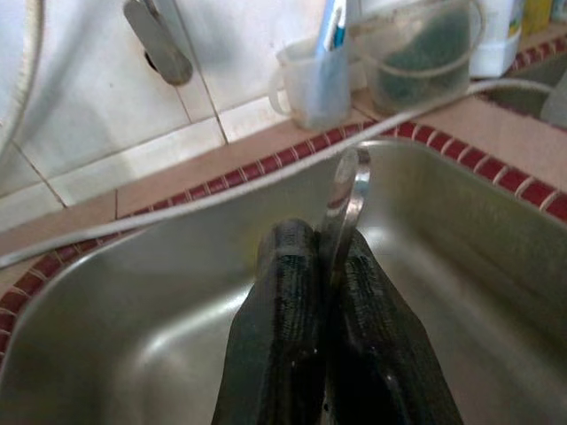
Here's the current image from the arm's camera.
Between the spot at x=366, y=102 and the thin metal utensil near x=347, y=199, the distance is 34.8 cm.
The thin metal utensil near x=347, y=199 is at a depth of 6.7 cm.
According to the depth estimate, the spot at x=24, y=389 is 26.1 cm from the camera.
